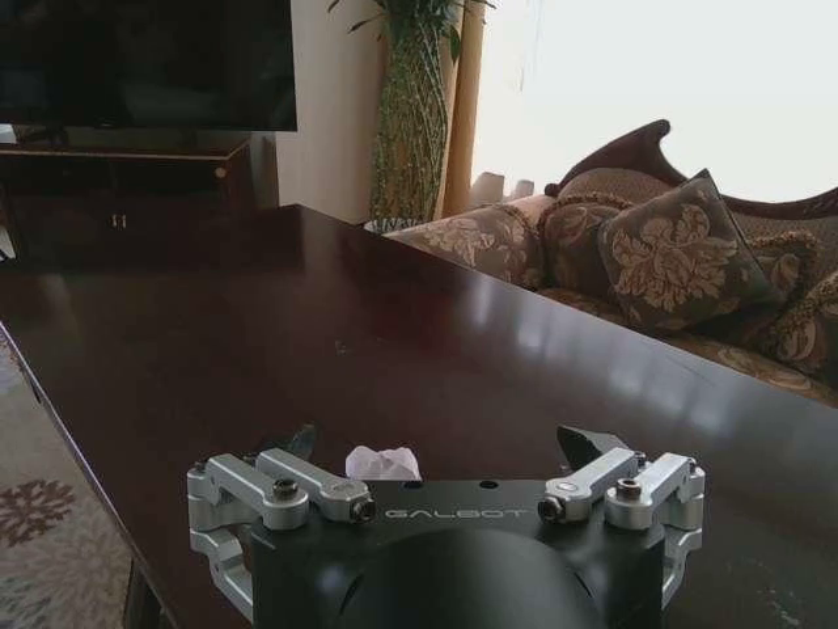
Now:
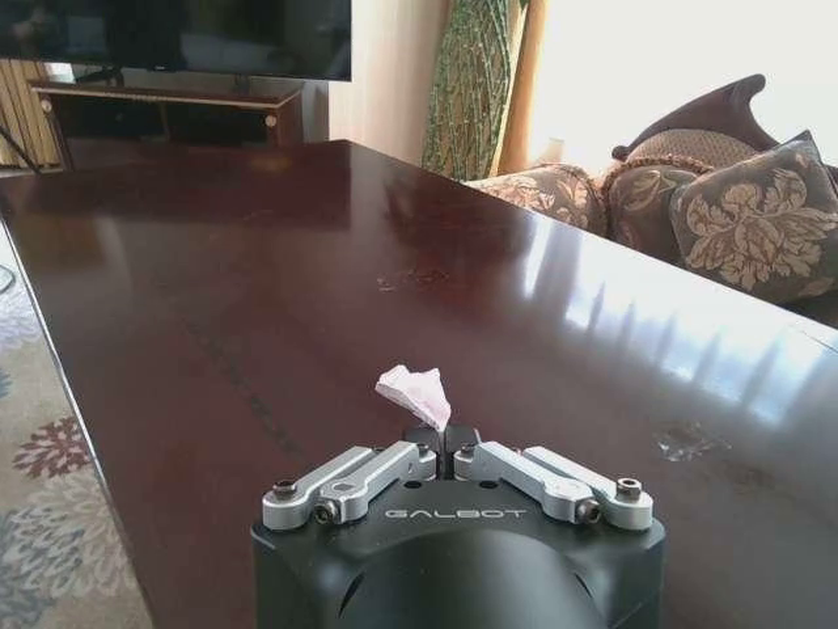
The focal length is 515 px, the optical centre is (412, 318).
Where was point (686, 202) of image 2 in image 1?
[611, 236]
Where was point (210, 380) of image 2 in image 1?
[207, 442]
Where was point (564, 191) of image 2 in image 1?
[503, 230]
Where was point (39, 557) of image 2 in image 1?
out of view
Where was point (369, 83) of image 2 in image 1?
[315, 131]
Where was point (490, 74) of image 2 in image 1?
[428, 122]
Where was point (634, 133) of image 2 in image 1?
[565, 168]
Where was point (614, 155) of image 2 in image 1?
[547, 192]
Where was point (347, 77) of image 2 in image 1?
[292, 127]
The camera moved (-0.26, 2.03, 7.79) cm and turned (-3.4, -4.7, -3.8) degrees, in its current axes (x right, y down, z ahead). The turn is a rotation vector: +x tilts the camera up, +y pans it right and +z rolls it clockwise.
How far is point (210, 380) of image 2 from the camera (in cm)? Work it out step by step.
Same point in image 1: (207, 442)
Lens distortion: small
Without the rotation = (207, 442) rotated by (3.4, 4.7, 3.8) degrees = (250, 395)
Disparity in x = 250 - 210 = 40 px
Pixels from centre = 250 - 412 = -162 px
Depth = (focal length * move right - pixels from centre * move ahead) / disparity = (515 * (-0.26) - (-162) * 7.79) / 40 = (-133.9 - (-1261.98)) / 40 = 1128.08 / 40 = 28.2 cm
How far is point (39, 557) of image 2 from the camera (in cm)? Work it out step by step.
Same point in image 1: out of view, so can't triangulate
Depth: about 103.5 cm
